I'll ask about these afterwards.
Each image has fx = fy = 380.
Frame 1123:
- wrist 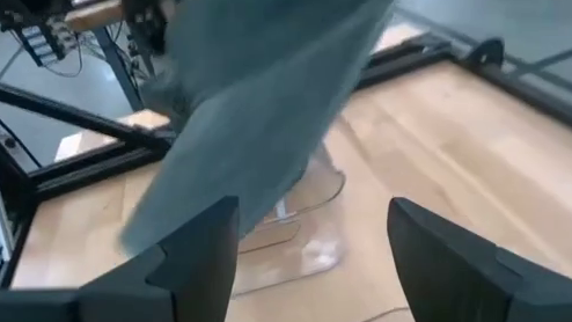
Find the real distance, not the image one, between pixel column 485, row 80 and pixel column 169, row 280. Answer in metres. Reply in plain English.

0.620 m or so.

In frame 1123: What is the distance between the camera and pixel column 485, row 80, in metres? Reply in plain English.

Looks like 0.574 m.

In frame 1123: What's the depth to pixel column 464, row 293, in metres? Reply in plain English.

I'd say 0.070 m.

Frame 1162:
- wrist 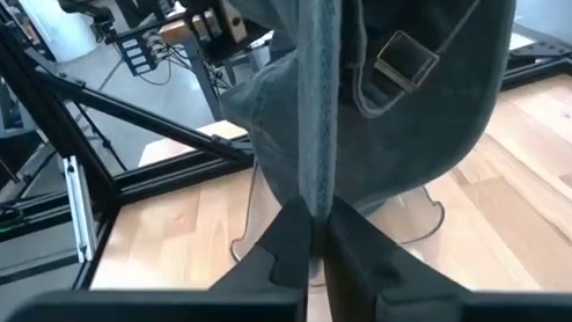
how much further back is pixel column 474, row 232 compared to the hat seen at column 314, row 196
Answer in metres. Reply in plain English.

0.283 m more distance.

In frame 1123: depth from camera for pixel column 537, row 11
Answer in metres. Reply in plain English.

I'd estimate 2.533 m.

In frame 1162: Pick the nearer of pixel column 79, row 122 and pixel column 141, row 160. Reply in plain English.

Pixel column 79, row 122 is closer to the camera.

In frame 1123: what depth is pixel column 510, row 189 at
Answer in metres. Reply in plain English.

Approximately 0.411 m.

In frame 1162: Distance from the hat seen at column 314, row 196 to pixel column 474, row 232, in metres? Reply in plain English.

Approximately 0.341 m.

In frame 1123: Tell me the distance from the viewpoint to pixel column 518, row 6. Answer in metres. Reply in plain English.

That's 2.656 m.

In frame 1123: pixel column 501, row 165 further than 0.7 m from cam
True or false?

false

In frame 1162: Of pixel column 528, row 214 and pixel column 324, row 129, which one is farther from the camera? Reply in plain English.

That would be pixel column 528, row 214.

